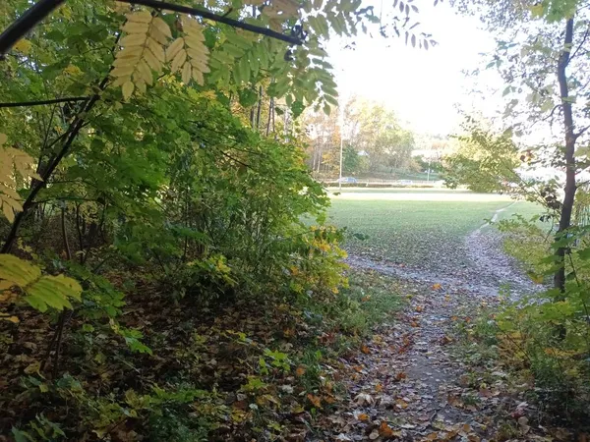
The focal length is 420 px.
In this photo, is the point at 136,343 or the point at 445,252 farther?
the point at 445,252

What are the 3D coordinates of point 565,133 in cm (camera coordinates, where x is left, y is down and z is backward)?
(-349, -113, -544)

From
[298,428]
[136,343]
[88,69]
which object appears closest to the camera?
[88,69]

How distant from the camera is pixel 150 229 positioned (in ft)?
8.67

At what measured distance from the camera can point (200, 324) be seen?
17.9ft

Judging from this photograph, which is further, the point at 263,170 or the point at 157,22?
the point at 263,170

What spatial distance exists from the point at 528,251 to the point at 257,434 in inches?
187

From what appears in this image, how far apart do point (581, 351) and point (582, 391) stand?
40cm

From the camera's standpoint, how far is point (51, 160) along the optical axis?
2.53 metres

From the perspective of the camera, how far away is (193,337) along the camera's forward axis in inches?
192

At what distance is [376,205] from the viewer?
31.8 metres

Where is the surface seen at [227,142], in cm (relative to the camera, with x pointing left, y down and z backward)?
(57, -66, -356)

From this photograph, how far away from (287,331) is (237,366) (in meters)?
1.22

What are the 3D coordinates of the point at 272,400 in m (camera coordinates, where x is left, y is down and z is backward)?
(0.21, 1.68, -3.96)

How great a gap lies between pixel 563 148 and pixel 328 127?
129ft

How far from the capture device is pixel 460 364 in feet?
17.9

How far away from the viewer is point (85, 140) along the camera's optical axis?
2680 mm

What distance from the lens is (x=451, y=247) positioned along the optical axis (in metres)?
16.5

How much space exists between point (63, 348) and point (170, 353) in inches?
41.1

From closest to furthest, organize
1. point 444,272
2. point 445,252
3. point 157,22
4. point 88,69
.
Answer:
point 157,22, point 88,69, point 444,272, point 445,252

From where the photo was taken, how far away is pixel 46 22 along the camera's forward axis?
3207 millimetres

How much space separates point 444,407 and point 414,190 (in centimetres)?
5228
